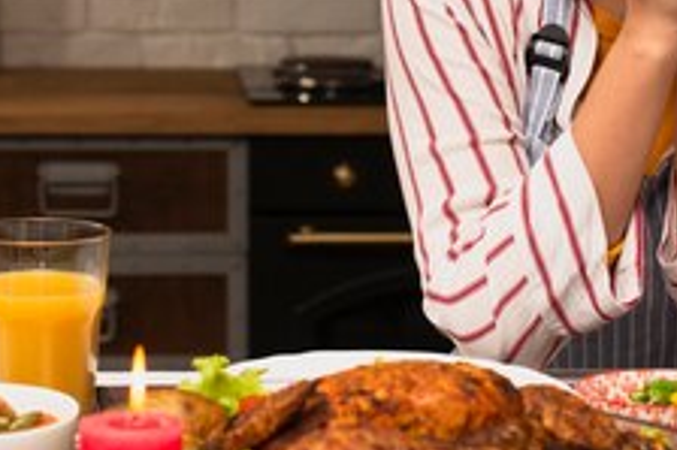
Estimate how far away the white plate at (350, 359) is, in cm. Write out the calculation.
Endpoints: (236, 367), (534, 369)
Physical span ≈ 23.7 cm
Apparent span = √((534 − 236)² + (369 − 367)²) = 298 px
Focal length ≈ 2420 px
Distance from the camera = focal length × physical span ÷ apparent span = 2420 × 23.7 ÷ 298 = 192.5 cm
